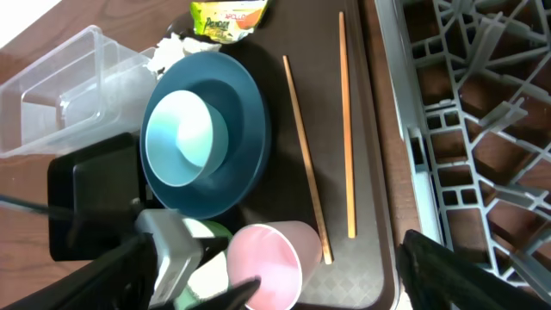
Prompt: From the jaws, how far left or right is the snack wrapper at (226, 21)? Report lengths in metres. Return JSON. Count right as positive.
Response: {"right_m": -0.063}

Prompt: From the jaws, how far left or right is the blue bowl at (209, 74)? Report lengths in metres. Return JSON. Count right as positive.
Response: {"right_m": -0.083}

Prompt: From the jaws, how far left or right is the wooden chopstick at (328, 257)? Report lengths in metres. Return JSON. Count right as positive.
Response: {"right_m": 0.058}

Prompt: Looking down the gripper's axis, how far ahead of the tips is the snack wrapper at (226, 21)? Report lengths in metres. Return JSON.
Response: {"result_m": 0.332}

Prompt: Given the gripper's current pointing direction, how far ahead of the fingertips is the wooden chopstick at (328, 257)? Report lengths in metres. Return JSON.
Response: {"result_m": 0.151}

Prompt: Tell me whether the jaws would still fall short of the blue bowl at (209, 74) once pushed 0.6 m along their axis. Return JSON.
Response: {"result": false}

